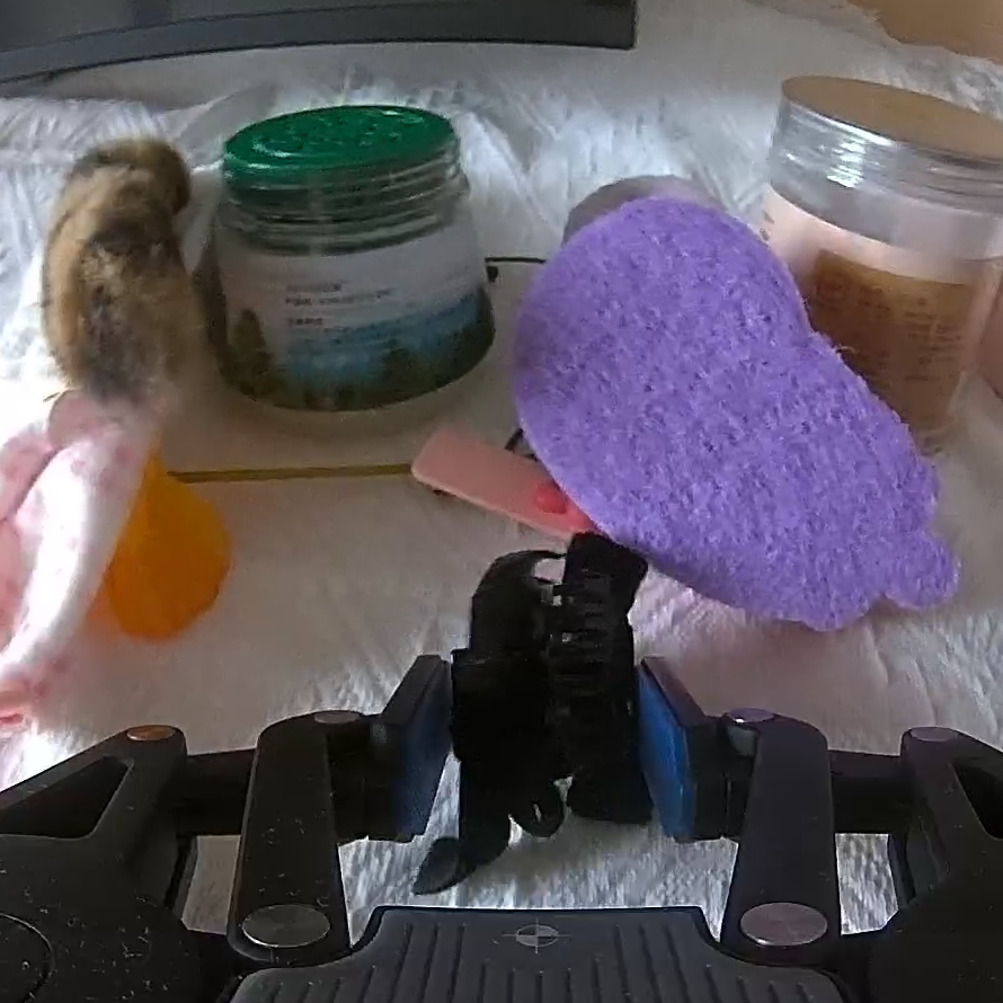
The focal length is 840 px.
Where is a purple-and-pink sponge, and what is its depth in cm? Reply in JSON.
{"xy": [684, 401], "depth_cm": 17.2}
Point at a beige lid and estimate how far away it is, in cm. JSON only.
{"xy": [903, 116], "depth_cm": 19.6}
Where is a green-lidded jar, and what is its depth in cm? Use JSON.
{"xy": [352, 269], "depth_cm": 20.6}
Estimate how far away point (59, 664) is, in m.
0.147
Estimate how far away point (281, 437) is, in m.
0.222
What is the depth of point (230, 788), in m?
0.087
